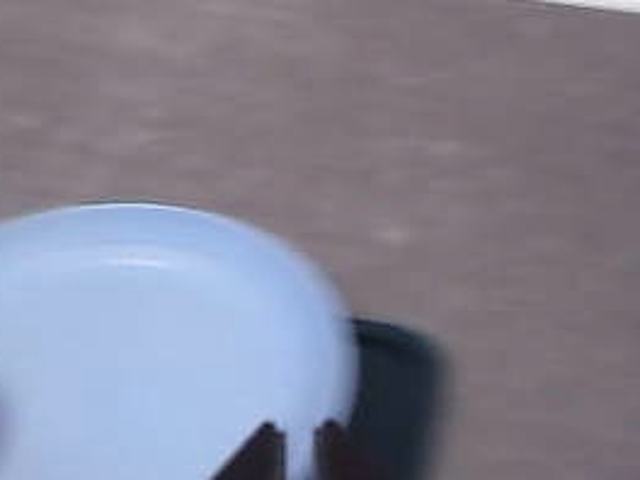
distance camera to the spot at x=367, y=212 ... 0.553 metres
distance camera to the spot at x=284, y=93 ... 0.635 metres
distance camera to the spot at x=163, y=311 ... 0.471 metres
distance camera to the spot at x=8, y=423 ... 0.427 metres
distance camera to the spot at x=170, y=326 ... 0.466 metres
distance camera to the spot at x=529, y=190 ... 0.576 metres
